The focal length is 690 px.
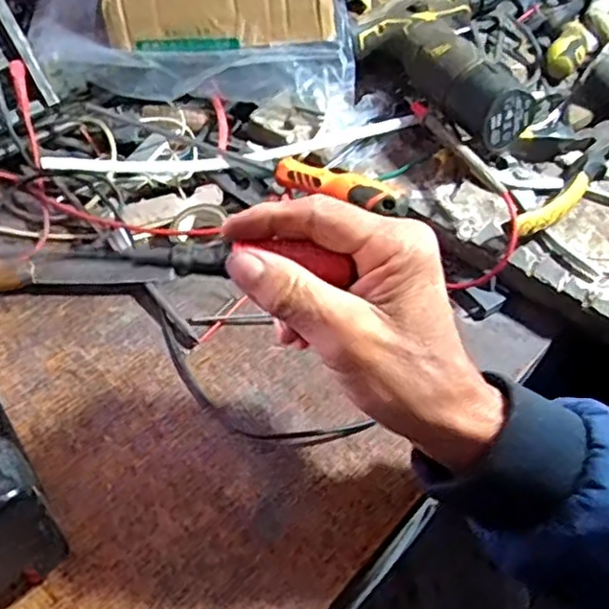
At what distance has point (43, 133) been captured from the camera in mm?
538

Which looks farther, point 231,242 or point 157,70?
point 157,70

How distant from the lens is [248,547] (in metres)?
0.366

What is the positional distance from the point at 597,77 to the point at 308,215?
14.15 inches

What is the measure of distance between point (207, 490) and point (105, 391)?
3.60 inches

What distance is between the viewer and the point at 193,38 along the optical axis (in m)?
0.533

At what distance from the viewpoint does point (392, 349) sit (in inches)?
11.23

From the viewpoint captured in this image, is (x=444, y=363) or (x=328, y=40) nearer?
(x=444, y=363)

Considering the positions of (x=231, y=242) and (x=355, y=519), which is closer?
(x=231, y=242)

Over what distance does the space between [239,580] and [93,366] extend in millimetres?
161

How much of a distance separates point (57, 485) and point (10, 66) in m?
0.308

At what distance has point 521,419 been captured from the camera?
1.031ft

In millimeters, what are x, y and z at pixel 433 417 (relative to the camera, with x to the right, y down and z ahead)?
(55, 49, 294)

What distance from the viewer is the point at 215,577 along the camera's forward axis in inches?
13.99

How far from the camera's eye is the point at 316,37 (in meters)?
0.538

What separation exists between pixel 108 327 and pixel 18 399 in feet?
0.228

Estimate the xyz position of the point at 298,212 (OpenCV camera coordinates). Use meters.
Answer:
(-0.002, -0.040, 0.300)

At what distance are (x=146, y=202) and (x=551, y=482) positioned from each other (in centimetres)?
34.4

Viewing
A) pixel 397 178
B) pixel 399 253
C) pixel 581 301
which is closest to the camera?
pixel 399 253

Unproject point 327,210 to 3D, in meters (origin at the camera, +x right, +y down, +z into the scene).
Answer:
(0.010, -0.041, 0.298)

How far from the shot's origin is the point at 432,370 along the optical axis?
29.1 cm

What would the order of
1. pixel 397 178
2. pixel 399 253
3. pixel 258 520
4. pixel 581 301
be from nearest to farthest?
1. pixel 399 253
2. pixel 258 520
3. pixel 581 301
4. pixel 397 178

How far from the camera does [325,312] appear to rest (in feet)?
0.934
